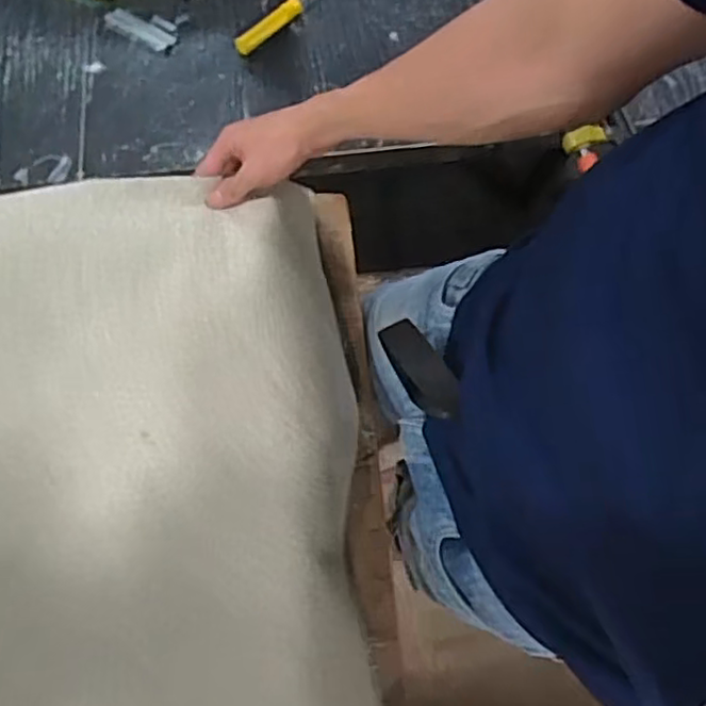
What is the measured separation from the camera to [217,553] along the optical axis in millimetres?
561

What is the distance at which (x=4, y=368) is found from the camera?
0.588m

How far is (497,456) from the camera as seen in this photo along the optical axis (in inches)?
16.18

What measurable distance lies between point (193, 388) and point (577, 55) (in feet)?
1.299

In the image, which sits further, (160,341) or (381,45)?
(381,45)

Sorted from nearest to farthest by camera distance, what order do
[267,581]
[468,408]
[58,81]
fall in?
[468,408] → [267,581] → [58,81]

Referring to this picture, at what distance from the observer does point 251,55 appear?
99.4 cm

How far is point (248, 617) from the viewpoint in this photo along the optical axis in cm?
54.3

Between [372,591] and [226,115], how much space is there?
2.270 ft

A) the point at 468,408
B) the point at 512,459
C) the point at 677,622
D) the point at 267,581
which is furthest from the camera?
the point at 267,581

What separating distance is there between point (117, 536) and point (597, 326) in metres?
0.432

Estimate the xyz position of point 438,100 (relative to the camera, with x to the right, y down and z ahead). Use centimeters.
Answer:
(5.5, -16.6, 44.9)

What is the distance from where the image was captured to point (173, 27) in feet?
3.227

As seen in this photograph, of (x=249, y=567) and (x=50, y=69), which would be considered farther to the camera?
(x=50, y=69)

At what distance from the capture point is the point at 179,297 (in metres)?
0.607

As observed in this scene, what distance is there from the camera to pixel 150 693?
1.735 ft

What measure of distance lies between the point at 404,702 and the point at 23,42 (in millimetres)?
1220

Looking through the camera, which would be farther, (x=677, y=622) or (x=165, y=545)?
(x=165, y=545)

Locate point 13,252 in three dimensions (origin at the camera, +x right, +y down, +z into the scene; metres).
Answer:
(-0.300, -0.089, 0.595)

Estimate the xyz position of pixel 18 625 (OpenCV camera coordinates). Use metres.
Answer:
(-0.267, 0.216, 0.547)

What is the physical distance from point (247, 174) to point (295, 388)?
19.4 centimetres

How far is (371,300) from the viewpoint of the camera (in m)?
0.717

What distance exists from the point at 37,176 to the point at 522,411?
0.808 meters
